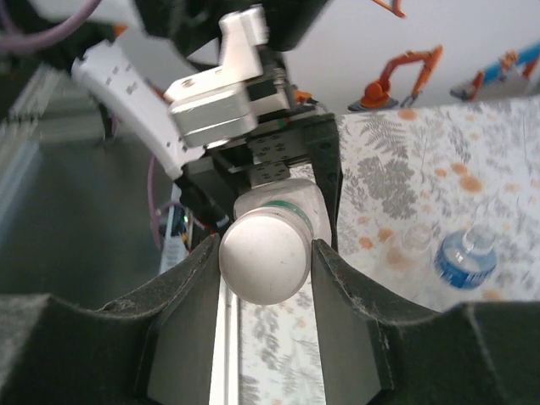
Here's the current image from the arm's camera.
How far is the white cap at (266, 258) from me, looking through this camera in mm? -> 141 millimeters
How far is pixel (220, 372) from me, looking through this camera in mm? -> 456 millimeters
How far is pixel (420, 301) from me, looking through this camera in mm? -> 492 millimeters
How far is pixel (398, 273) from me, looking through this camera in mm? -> 522 millimeters
